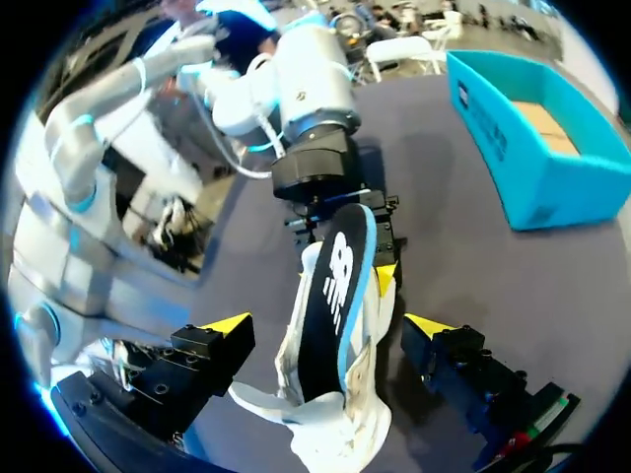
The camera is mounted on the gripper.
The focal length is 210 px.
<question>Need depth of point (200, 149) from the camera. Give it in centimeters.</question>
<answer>230.1 cm.</answer>
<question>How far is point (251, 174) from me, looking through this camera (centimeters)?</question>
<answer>50.6 cm.</answer>
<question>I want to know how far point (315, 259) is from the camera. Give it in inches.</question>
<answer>7.1 in.</answer>
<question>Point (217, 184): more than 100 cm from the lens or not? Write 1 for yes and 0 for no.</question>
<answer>1</answer>
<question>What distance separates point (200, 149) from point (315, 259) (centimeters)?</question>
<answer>307.5 cm.</answer>
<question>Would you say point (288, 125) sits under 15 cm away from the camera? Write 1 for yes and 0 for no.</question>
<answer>0</answer>
